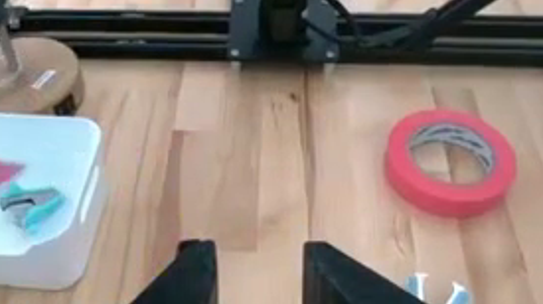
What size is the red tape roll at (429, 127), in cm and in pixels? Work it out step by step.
Actual span ~ 11.5 cm
Edges: (388, 148), (513, 179)
Span in the image = sqrt((513 - 388)**2 + (179 - 148)**2) = 129 px
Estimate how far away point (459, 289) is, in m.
0.505
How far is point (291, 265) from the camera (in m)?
0.557
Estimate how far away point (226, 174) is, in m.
0.635
